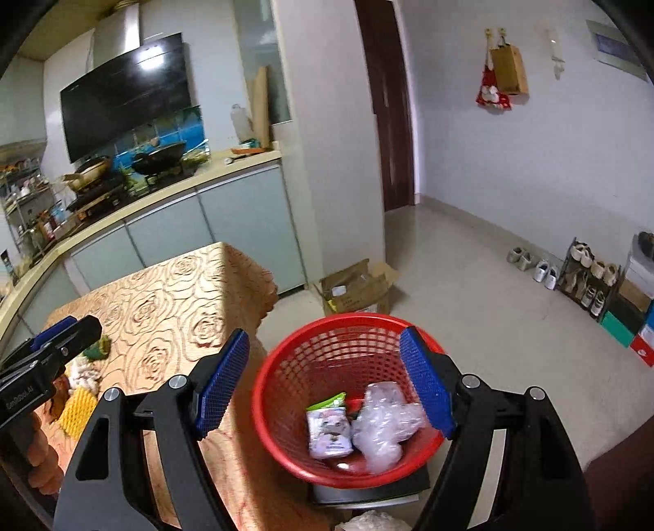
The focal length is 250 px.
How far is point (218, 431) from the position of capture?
19.2 cm

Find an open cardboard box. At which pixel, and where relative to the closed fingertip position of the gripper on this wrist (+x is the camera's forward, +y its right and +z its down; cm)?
(360, 288), offset (91.5, 14.7, 4.7)

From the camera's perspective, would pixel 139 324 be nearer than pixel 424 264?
Yes

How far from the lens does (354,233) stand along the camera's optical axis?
1.055m

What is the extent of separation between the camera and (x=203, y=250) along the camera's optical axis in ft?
1.710

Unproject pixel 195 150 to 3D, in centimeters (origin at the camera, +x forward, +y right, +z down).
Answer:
(127.7, -79.0, -72.4)

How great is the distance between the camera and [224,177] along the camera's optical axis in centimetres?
96.2

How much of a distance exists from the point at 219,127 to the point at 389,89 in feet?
4.490

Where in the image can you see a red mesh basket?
(282, 368)

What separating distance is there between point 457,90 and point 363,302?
1.711 m

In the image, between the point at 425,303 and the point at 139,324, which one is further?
the point at 425,303

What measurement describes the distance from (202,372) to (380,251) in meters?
1.146

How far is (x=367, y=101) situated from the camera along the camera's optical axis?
31.13 inches

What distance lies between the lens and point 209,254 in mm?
501

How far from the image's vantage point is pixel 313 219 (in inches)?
37.65

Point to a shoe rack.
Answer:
(589, 278)

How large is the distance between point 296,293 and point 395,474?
131.1 cm

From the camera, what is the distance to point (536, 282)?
1.145 m

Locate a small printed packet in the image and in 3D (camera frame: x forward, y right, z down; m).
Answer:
(329,429), at (0.278, 0.006, 0.208)

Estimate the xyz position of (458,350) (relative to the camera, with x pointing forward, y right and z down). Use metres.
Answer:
(0.951, 0.584, 0.358)
